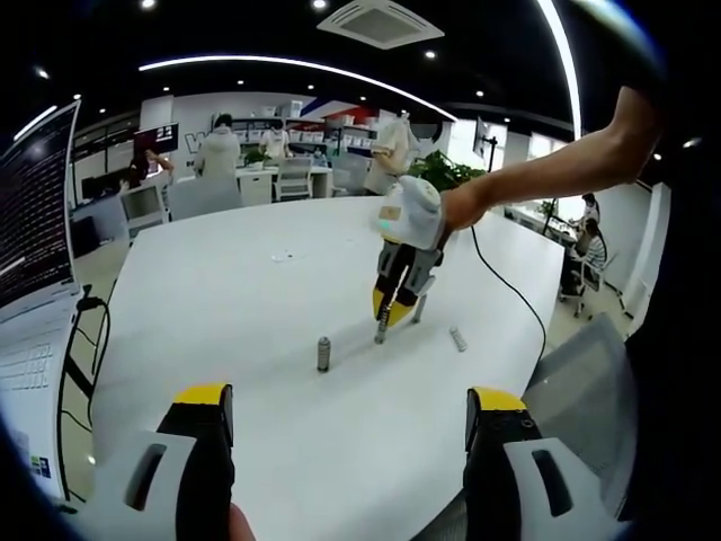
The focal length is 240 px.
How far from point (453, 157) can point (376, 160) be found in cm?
486.8

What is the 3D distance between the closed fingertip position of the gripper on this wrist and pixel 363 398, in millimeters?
185

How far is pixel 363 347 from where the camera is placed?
0.356m

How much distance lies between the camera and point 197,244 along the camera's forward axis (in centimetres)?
62.4

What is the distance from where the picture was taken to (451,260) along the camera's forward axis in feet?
2.249

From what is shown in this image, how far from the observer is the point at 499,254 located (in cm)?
82.1

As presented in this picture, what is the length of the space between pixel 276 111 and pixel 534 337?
6189 mm

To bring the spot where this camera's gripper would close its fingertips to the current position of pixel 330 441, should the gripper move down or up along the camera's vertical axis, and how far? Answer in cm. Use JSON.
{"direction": "down", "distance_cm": 11.8}

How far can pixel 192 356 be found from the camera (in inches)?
11.23

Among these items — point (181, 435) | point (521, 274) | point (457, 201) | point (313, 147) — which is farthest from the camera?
point (313, 147)

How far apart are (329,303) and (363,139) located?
19.491ft

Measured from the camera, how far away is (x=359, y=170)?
263.9 cm

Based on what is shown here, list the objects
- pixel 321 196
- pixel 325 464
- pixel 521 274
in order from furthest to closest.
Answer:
pixel 321 196 > pixel 521 274 > pixel 325 464

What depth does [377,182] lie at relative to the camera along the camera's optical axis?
5.500ft

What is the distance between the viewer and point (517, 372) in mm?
317

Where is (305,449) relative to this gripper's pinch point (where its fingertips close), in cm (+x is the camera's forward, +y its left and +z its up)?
(9.3, 5.5, -12.3)

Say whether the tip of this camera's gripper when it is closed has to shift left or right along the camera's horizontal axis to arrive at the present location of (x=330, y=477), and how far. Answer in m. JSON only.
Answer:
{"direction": "left", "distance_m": 0.027}

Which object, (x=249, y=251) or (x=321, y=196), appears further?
(x=321, y=196)

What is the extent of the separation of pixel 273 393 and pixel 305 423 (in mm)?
58

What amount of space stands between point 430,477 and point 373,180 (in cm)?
180.9

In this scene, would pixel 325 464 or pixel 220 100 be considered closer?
pixel 325 464

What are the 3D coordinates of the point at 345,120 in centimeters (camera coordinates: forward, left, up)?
(500.0, 21.4, 407.1)

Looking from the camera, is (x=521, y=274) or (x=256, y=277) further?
(x=521, y=274)

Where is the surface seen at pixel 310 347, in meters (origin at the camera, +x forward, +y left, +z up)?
(0.344, 0.065, -0.099)

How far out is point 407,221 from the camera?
0.237 m

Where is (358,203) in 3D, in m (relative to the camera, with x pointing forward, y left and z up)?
(1.240, -0.027, 0.423)

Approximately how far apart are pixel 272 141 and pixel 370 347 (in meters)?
4.600
